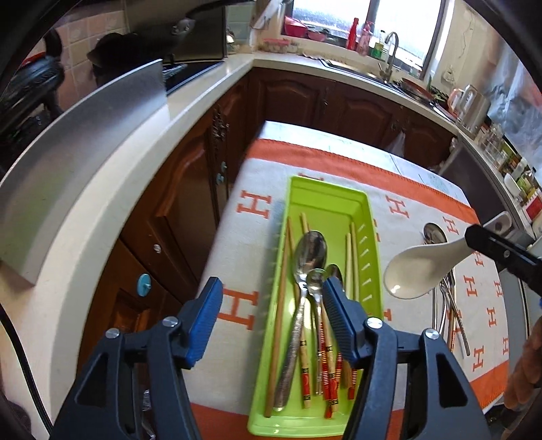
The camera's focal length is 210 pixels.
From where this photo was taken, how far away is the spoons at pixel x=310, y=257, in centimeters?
22.8

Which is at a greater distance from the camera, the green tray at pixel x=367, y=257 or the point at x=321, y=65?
point at x=321, y=65

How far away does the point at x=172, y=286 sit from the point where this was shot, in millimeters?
394

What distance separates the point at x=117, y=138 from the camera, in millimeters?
199

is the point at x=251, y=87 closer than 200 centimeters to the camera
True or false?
True.

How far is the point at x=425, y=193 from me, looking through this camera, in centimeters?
39.0

